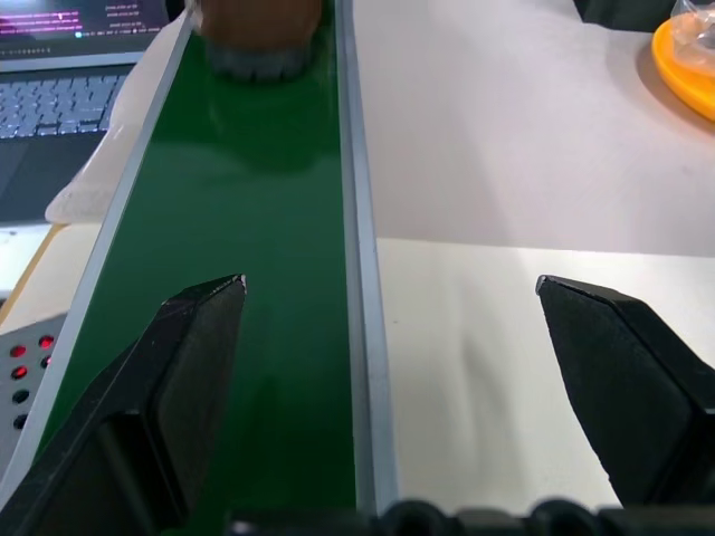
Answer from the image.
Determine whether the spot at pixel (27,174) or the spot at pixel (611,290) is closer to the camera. spot at pixel (611,290)
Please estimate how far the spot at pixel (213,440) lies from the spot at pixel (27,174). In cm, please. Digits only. 38.0
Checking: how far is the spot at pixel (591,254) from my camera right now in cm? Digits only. 20.7
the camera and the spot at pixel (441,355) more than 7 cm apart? yes
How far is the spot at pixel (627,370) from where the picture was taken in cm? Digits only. 7.2
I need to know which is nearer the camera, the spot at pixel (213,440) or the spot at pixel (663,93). spot at pixel (213,440)
